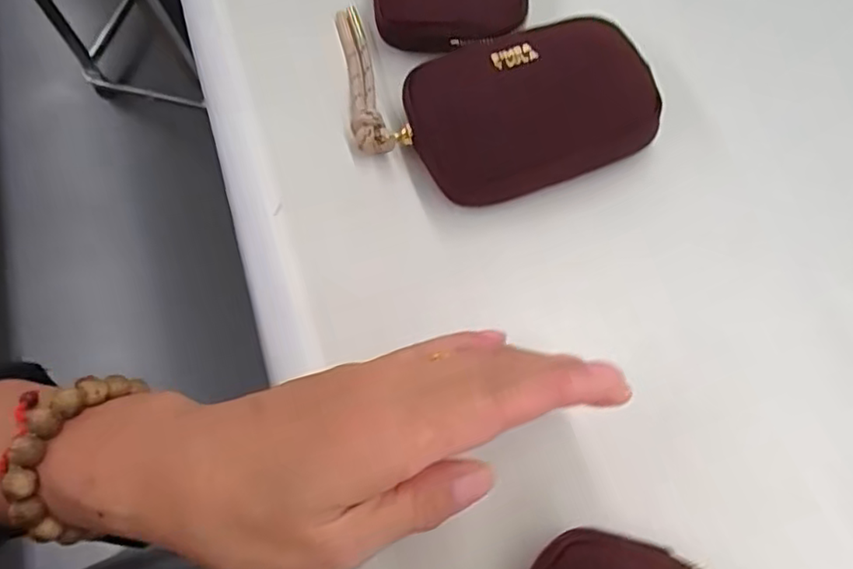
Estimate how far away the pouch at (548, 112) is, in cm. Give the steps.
Edge pixels: (413, 149), (649, 67)
Physical size ≈ 12.1 cm
Size in pixels = √((649 − 413)² + (149 − 67)²) = 250 px
Focal length ≈ 620 px
Depth = focal length × physical size / size in pixels = 620 × 12.1 / 250 = 30.0 cm
